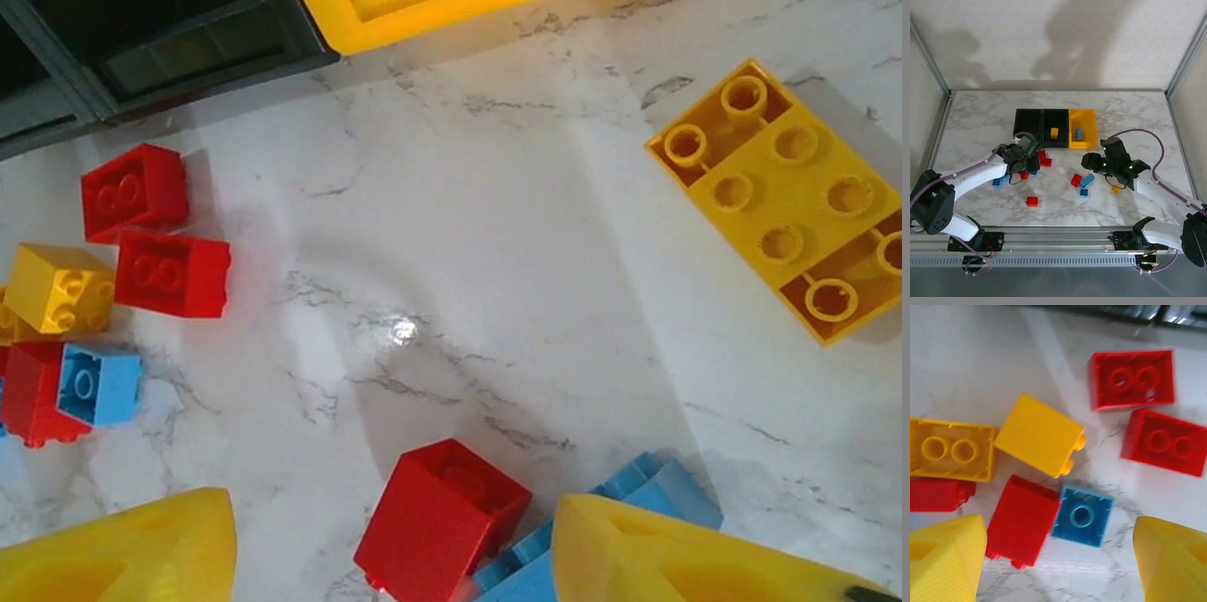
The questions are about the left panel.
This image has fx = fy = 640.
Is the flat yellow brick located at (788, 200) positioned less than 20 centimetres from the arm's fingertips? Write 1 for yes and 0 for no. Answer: 1
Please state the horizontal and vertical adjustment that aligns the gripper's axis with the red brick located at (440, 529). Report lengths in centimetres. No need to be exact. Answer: right: 1 centimetre / down: 6 centimetres
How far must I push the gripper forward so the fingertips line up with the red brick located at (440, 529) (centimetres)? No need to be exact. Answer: 6 centimetres
